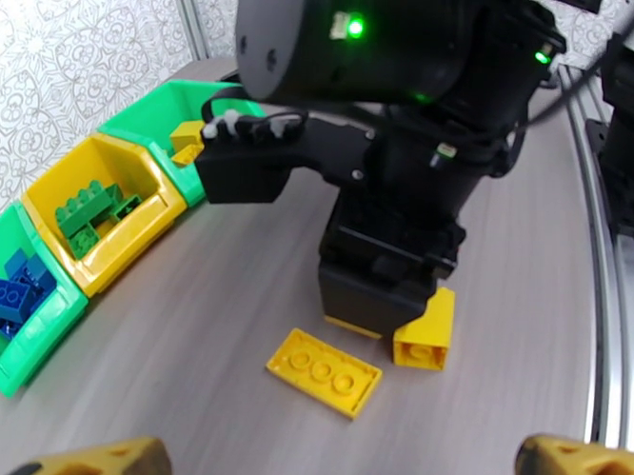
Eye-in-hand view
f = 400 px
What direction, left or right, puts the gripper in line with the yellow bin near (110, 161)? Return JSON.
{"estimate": "left"}

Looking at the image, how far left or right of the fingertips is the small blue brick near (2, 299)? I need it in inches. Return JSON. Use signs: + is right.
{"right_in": -11.9}

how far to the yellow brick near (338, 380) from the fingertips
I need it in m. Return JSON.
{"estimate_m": 0.140}

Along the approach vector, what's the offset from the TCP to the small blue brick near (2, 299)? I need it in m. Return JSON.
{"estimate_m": 0.162}

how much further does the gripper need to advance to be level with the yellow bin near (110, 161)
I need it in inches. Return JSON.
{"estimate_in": 12.9}

